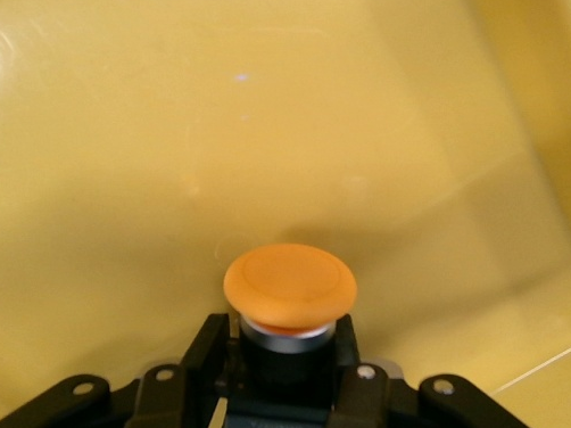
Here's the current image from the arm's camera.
How wide must the gripper open to fit around the yellow-orange-capped button? Tell me briefly.
The true width of the yellow-orange-capped button is 38 mm.
What distance is there between the yellow tray near column 410, row 96 and the yellow-orange-capped button near column 288, row 285? Use a full sentence.
The vector from the yellow tray near column 410, row 96 to the yellow-orange-capped button near column 288, row 285 has a length of 74 mm.
Depth estimate for the yellow tray, please. Tell me briefly.
The yellow tray is at a depth of 147 mm.
